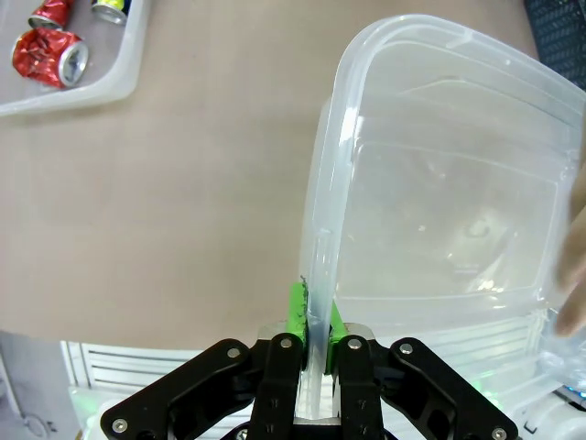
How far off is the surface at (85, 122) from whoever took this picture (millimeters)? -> Maybe 320mm.
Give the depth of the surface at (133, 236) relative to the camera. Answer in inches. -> Roughly 13.5in.
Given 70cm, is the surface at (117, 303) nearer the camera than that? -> yes
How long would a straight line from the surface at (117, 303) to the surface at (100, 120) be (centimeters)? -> Roughly 21.5cm.
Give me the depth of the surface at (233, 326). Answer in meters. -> Around 0.373m.
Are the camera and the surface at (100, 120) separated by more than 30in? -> no
